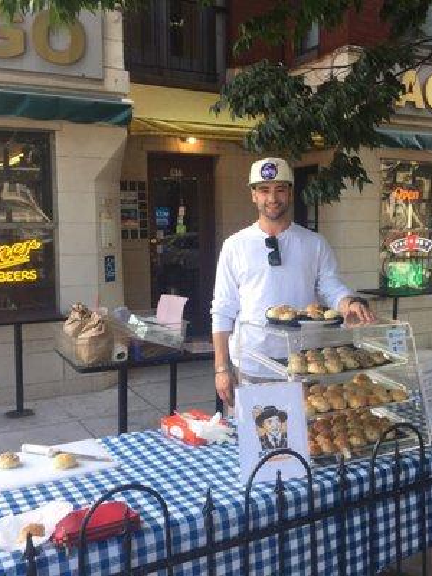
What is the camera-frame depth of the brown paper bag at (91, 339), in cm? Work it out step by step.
Opposite edges: (93, 312), (93, 366)
Real size parallel to the image plane ≈ 32.1 cm
Size in pixels = 366 − 312 = 54 px
Focal length ≈ 640 px
Depth = focal length × real size / size in pixels = 640 × 32.1 / 54 = 380.4 cm
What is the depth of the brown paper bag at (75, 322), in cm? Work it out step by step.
Opposite edges: (84, 305), (67, 334)
Real size parallel to the image plane ≈ 21.1 cm
Size in pixels = √((84 − 67)² + (334 − 305)²) = 34 px
Depth = focal length × real size / size in pixels = 640 × 21.1 / 34 = 397.2 cm
